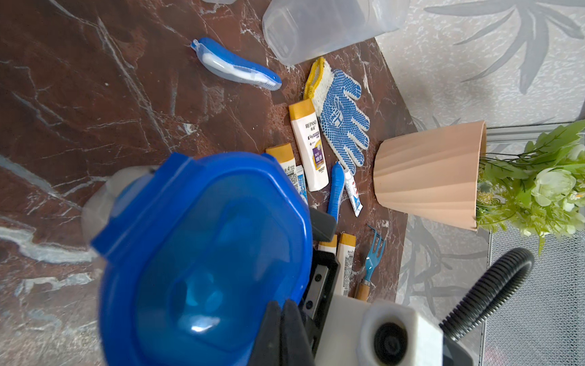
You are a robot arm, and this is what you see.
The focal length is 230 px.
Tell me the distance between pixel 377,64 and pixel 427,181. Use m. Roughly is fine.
about 0.26 metres
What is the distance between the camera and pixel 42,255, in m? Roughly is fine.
about 0.14 metres
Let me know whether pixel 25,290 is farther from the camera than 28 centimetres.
no
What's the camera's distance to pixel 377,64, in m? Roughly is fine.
about 0.52 metres
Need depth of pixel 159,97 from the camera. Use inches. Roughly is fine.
about 7 inches
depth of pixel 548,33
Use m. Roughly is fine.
about 0.46 metres
